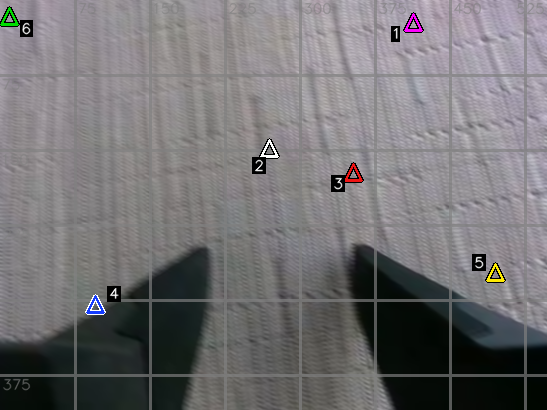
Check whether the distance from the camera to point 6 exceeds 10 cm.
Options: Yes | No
Yes
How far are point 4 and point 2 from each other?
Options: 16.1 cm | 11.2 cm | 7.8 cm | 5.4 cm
7.8 cm
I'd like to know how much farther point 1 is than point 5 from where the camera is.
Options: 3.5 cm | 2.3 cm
2.3 cm
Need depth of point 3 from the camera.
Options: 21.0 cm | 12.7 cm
12.7 cm
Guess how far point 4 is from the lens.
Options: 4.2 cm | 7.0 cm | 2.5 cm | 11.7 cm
11.7 cm
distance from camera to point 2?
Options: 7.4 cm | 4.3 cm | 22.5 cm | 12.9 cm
12.9 cm
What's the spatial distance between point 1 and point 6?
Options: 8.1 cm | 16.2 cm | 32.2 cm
16.2 cm
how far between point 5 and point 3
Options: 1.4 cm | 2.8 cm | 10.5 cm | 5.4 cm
5.4 cm
